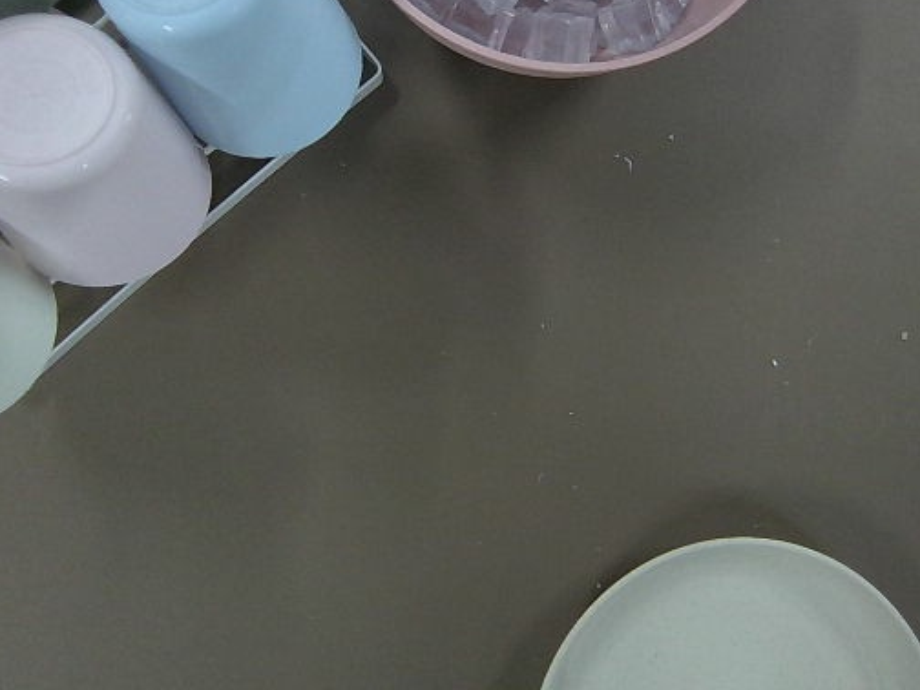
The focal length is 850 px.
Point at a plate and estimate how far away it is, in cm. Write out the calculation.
Position in the image: (727, 612)
Edge pixels: (585, 614), (899, 614)
Apparent size = 899 - 585 = 314 px
Actual size ≈ 15.1 cm
Distance from the camera = focal length × actual size / apparent size = 850 × 15.1 / 314 = 40.9 cm
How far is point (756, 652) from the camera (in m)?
0.412
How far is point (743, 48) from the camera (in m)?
0.433
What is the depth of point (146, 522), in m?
0.390
